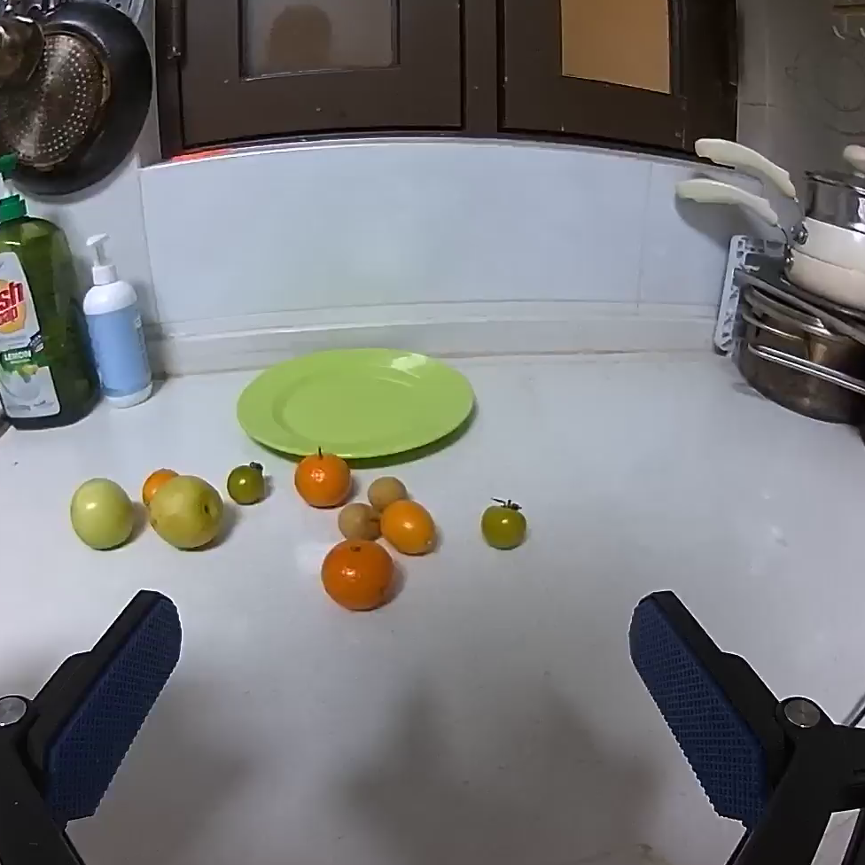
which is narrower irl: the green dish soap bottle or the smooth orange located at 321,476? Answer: the smooth orange
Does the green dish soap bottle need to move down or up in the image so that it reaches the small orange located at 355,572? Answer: down
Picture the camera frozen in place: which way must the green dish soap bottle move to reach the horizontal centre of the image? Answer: right
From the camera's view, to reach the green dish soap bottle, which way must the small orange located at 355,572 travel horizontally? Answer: left
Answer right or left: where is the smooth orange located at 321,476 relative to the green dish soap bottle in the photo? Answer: right
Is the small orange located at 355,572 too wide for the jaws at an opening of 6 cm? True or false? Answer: false
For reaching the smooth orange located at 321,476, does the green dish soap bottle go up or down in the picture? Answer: down
